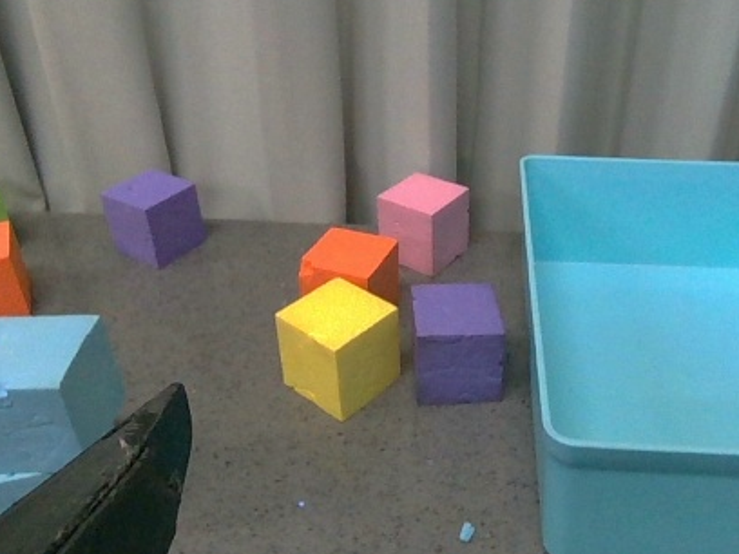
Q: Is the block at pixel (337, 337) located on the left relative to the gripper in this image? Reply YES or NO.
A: YES
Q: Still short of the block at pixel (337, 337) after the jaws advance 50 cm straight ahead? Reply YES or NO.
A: NO
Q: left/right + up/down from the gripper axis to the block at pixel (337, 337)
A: 5.8 cm to the left / 21.4 cm down
